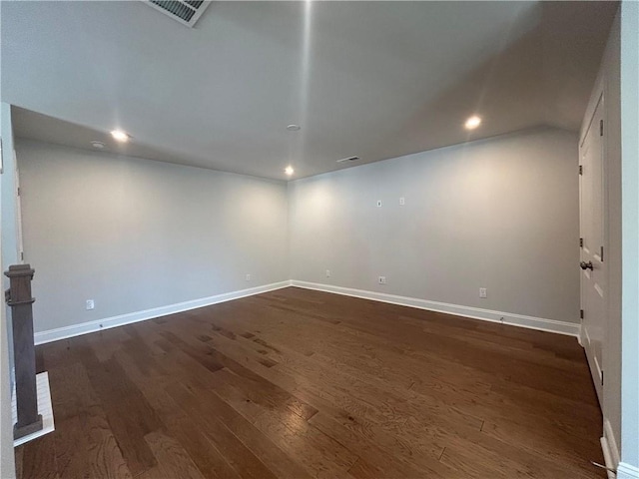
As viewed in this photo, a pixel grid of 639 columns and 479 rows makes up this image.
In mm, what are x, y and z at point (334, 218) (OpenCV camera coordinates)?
(311, -431, 5098)

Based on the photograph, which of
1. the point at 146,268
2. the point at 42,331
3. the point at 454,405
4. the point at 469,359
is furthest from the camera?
the point at 146,268

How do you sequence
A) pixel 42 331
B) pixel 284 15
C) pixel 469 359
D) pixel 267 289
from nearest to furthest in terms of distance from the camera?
1. pixel 284 15
2. pixel 469 359
3. pixel 42 331
4. pixel 267 289

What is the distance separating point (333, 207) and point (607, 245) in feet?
13.0

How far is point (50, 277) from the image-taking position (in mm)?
3086

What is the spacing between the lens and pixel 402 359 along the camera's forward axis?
7.97ft

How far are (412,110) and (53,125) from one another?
3633 mm

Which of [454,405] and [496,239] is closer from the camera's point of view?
[454,405]

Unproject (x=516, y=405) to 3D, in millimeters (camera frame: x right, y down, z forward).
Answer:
(1370, 1155, 1765)

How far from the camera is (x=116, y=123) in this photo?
8.50ft

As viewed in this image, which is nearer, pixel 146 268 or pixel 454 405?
pixel 454 405

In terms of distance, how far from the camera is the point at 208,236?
452cm

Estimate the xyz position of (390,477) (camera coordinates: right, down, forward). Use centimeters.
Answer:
(36, 119, 127)

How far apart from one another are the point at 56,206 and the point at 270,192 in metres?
3.32

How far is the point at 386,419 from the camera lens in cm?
166

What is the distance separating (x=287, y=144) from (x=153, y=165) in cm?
218

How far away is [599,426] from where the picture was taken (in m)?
1.55

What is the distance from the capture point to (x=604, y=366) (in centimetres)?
152

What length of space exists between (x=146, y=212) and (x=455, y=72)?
4.19 metres

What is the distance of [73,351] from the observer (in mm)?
2746

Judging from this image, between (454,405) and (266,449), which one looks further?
(454,405)

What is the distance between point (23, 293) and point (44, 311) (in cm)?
199

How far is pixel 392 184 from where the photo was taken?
429 cm
